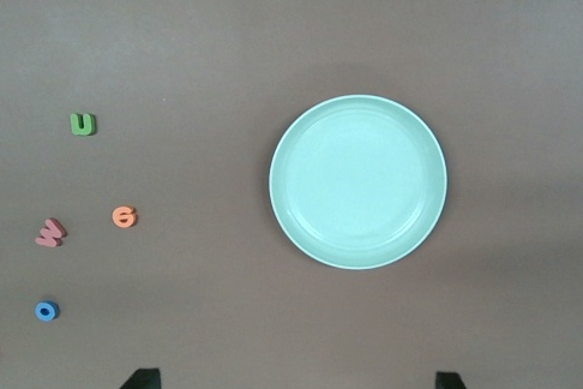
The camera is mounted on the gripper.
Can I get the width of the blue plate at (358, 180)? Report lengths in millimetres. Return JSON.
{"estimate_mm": 197}
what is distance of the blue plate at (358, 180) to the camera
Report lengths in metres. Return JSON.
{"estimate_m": 0.538}
